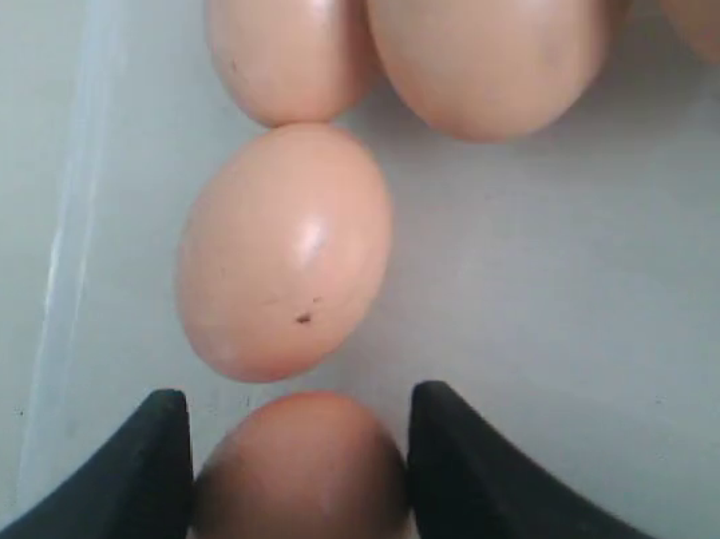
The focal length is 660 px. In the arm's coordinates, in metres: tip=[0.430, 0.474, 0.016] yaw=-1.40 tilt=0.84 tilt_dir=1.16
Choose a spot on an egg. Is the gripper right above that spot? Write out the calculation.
Egg: at (489, 43)
Where the gripper would land: (298, 437)
Gap right in the picture ≈ 0.041 m
Gap up in the picture ≈ 0.060 m
Picture right, in the arm's axes = (cos(yaw), sin(yaw)) = (cos(-1.40), sin(-1.40)) = (0.170, -0.985)
Picture up, in the arm's axes = (-sin(yaw), cos(yaw)) = (0.985, 0.170)
Move = gap right × picture right + gap up × picture up = 0.041 × (0.170, -0.985) + 0.060 × (0.985, 0.170) = (0.066, -0.030) m
New position = tip + move = (0.430, 0.474) + (0.066, -0.030) = (0.496, 0.444) m
Length of the move = √(0.066² + (-0.030)²) = 0.072 m
Lined up (within 0.02 m)? 0.072 ≥ 0.02, so no
